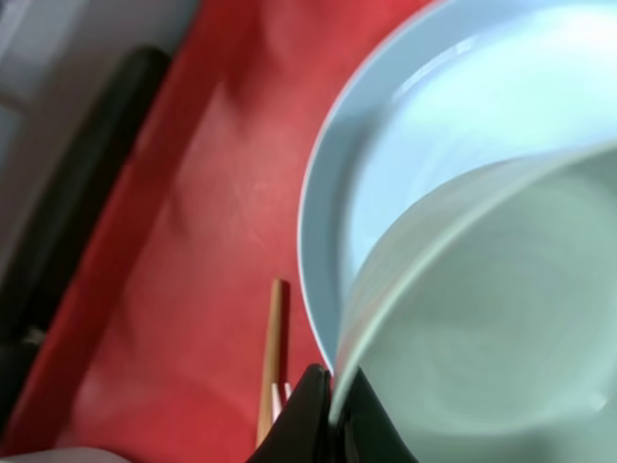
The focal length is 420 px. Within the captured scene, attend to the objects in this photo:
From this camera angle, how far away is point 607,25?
0.448 feet

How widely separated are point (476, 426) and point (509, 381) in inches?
0.76

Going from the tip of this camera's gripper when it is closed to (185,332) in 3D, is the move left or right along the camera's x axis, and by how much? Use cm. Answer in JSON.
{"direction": "left", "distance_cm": 5.8}

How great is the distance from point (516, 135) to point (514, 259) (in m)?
0.049

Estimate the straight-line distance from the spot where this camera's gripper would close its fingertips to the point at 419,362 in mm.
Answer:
52

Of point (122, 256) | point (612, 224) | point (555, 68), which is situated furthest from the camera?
point (122, 256)

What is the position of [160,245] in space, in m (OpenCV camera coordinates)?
(-0.067, 0.006, 0.193)

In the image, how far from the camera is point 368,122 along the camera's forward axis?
0.159 meters

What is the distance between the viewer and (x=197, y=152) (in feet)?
0.633

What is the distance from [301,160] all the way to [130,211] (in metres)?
0.081

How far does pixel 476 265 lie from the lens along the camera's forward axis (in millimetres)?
131

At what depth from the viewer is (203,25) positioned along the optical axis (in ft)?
0.610

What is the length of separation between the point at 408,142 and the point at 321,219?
0.044 meters

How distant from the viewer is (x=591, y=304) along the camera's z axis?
0.126m

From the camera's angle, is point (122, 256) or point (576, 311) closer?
point (576, 311)

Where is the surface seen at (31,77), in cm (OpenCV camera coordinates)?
(-9.7, -5.4, 15.1)

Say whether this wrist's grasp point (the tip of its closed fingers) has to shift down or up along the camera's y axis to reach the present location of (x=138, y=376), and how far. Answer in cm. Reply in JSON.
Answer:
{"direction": "down", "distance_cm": 2.9}

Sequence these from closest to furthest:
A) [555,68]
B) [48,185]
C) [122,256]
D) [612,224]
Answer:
[612,224], [555,68], [48,185], [122,256]

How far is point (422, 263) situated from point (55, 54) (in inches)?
5.80

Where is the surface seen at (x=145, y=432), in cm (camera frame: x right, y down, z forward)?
(-7.0, 8.7, 18.4)

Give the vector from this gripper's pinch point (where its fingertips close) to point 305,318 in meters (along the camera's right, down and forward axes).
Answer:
(-0.006, 0.000, 0.073)

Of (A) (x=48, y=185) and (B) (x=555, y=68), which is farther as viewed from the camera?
(A) (x=48, y=185)

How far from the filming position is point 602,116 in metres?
0.142

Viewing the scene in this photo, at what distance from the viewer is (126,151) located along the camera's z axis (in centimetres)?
19.2

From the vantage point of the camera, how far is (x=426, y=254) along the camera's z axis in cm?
12.9

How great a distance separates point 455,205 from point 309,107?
0.259ft

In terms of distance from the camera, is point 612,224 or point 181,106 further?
point 181,106
